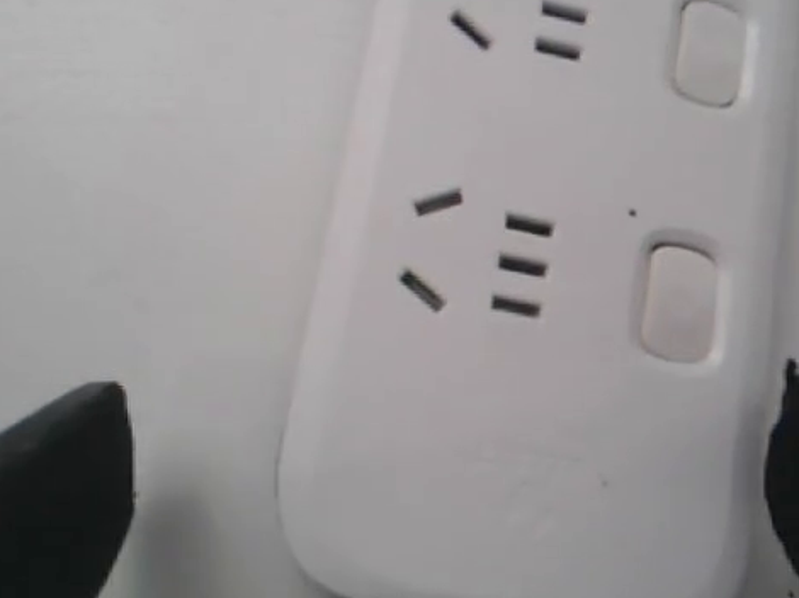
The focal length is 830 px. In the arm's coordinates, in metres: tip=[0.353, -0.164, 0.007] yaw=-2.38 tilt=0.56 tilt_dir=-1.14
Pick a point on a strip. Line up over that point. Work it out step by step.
Strip: pixel (553, 320)
Where the gripper would land: (459, 472)
Offset right in the picture ≈ 0.015 m
Offset up in the picture ≈ 0.022 m
Picture right, in the arm's axes = (cos(yaw), sin(yaw)) = (cos(-2.38), sin(-2.38)) = (-0.724, -0.690)
Picture up, in the arm's axes = (-sin(yaw), cos(yaw)) = (0.690, -0.724)
Move = offset right × picture right + offset up × picture up = 0.015 × (-0.724, -0.690) + 0.022 × (0.690, -0.724) = (0.004, -0.026) m
Target = tip + move = (0.353, -0.164) + (0.004, -0.026) = (0.357, -0.190) m
Length of the move = √(0.004² + (-0.026)²) = 0.026 m
Lined up to begin with (within 0.02 m)? 0.026 ≥ 0.02, so no
